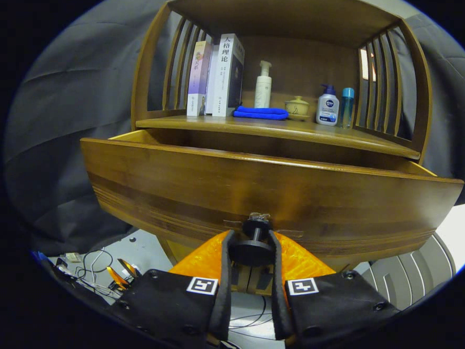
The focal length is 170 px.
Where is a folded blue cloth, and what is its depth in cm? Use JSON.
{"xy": [260, 113], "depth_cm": 38.9}
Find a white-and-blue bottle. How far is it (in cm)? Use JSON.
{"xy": [328, 106], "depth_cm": 42.0}
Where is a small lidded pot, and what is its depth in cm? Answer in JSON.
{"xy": [297, 107], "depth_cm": 43.1}
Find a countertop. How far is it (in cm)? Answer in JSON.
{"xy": [278, 130], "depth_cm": 23.0}
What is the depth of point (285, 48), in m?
0.446
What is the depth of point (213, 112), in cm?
37.3
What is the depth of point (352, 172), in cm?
11.8
